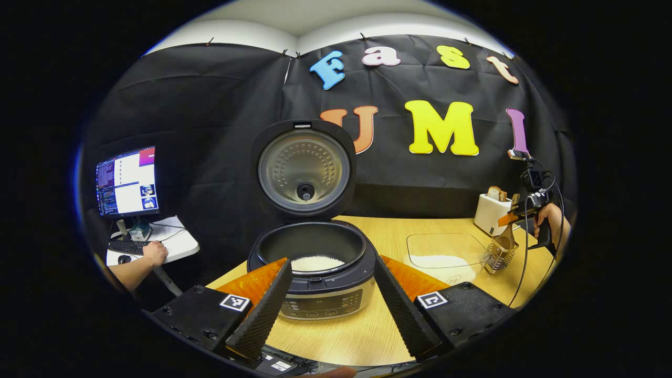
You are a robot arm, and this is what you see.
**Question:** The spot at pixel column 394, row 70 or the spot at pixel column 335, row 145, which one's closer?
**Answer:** spot at pixel column 335, row 145

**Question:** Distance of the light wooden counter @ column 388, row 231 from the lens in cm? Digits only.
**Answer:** 61.0

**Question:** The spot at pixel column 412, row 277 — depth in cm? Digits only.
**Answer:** 9.3

